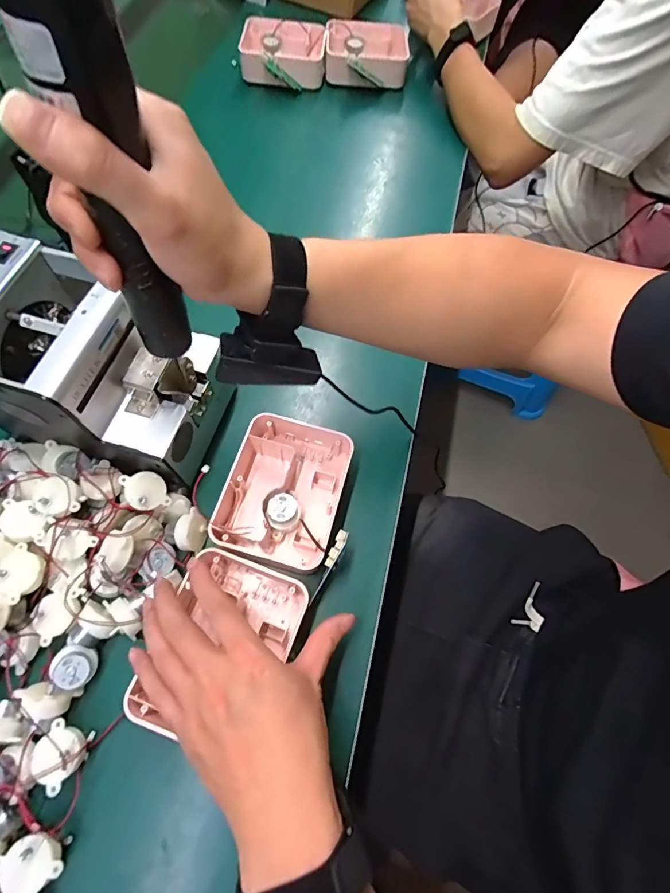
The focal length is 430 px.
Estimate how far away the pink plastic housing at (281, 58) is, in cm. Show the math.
Endpoints: (238, 51), (325, 51)
Physical size ≈ 13.6 cm
Size in pixels = 325 - 238 = 87 px
Distance from the camera = focal length × physical size / size in pixels = 430 × 13.6 / 87 = 67.2 cm
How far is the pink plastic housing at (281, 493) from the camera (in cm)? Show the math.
Endpoints: (308, 424), (263, 561)
Physical size ≈ 13.7 cm
Size in pixels = √((308 - 263)² + (561 - 424)²) = 144 px
Distance from the camera = focal length × physical size / size in pixels = 430 × 13.7 / 144 = 40.9 cm
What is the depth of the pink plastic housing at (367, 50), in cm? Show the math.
Endpoints: (325, 54), (410, 54)
Physical size ≈ 13.6 cm
Size in pixels = 410 - 325 = 85 px
Distance from the camera = focal length × physical size / size in pixels = 430 × 13.6 / 85 = 68.8 cm
